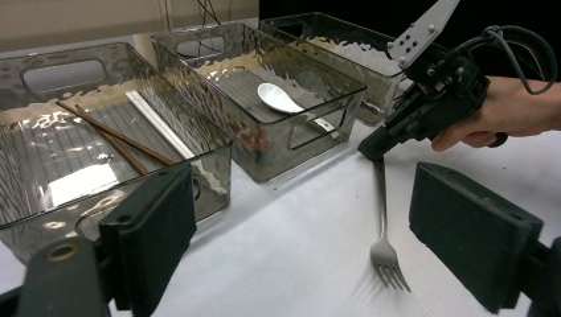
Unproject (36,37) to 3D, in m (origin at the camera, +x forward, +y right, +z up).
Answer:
(0.842, -0.720, 0.359)

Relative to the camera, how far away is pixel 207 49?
0.45 m

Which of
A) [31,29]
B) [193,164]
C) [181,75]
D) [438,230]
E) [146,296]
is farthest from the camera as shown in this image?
[31,29]

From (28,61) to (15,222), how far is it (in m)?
0.26

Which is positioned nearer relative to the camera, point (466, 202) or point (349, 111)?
point (466, 202)

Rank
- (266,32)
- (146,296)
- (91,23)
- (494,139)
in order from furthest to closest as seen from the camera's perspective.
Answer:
(91,23) → (266,32) → (494,139) → (146,296)

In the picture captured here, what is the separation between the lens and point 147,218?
0.219ft

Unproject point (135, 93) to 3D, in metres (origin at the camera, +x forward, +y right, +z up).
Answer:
(0.393, -0.199, 0.090)

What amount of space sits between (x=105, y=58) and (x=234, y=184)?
24.0cm

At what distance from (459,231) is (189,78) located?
0.32 metres

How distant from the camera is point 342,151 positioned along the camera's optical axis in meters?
0.36

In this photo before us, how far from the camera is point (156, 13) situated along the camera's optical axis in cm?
104.6

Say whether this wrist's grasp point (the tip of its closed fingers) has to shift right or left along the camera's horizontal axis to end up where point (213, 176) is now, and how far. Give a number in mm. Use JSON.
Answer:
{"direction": "left", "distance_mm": 64}

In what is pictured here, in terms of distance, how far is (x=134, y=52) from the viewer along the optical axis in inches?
13.86

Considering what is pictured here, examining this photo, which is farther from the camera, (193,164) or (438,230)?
(193,164)

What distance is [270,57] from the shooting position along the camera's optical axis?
444mm

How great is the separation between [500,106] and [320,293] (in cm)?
24.0

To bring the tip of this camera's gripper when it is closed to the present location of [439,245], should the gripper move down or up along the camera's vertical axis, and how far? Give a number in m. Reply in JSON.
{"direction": "down", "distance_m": 0.019}

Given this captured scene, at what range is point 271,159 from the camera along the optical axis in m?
0.28

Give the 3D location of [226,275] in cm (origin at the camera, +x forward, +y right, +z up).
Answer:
(22.4, -4.2, -9.1)

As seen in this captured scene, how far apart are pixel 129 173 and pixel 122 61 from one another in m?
0.17

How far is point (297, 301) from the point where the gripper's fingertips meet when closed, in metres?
0.14

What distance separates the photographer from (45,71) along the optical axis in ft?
1.14

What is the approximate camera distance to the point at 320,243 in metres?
0.25

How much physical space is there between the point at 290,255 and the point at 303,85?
25.1cm

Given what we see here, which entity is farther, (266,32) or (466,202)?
(266,32)

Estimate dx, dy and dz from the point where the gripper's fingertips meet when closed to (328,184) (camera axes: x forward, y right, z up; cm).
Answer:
(19.8, 4.3, -2.0)
